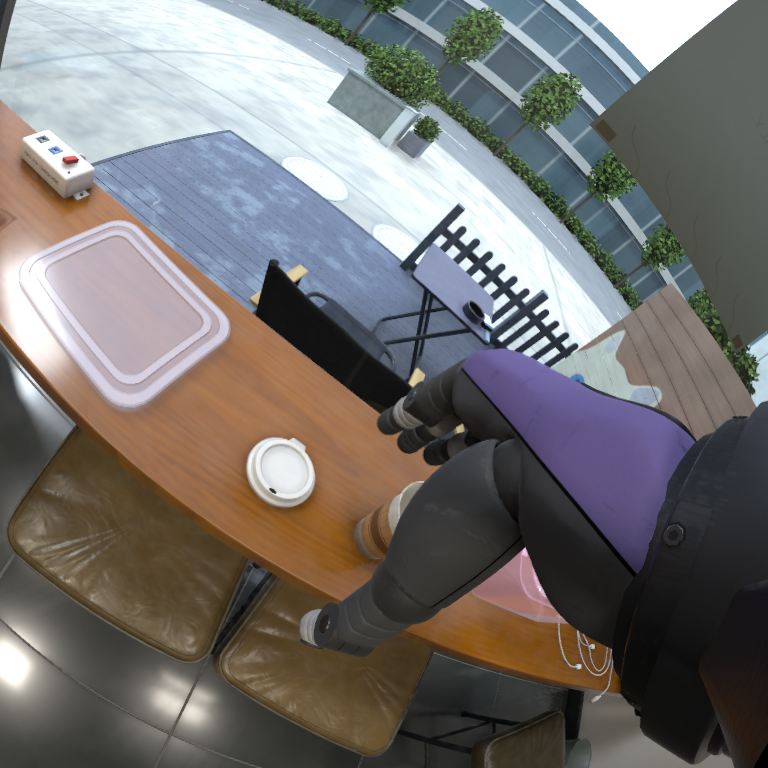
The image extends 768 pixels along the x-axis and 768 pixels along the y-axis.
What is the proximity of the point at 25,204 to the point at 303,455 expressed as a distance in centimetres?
60.2

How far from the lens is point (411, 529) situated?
0.086m

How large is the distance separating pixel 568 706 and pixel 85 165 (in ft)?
9.017

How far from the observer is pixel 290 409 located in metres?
0.501

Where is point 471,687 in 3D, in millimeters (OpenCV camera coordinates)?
(360, 1248, 1170)

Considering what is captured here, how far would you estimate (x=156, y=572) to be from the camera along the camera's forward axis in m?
0.504

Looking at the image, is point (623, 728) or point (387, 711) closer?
point (387, 711)

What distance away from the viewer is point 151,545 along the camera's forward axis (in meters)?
0.524

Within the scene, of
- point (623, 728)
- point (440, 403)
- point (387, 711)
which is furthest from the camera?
point (623, 728)

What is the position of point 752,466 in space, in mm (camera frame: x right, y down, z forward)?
(47, 10, 31)

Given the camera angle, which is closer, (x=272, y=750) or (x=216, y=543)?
(x=216, y=543)

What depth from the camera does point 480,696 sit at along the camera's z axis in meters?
1.163

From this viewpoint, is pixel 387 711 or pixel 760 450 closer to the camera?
pixel 760 450

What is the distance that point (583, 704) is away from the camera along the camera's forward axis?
50.82 inches

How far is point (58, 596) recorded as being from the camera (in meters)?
0.608

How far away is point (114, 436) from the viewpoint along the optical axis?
33.3 cm

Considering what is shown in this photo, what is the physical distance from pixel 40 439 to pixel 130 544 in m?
0.645

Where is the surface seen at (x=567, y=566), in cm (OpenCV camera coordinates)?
(3.2, 3.2, 5.5)

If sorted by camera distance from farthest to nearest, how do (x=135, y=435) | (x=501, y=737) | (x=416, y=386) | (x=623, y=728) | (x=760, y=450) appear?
(x=623, y=728) → (x=501, y=737) → (x=135, y=435) → (x=416, y=386) → (x=760, y=450)

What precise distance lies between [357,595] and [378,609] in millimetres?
11

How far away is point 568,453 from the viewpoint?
6.3 centimetres

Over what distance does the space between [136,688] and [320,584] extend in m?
0.830

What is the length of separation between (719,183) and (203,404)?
0.716 m
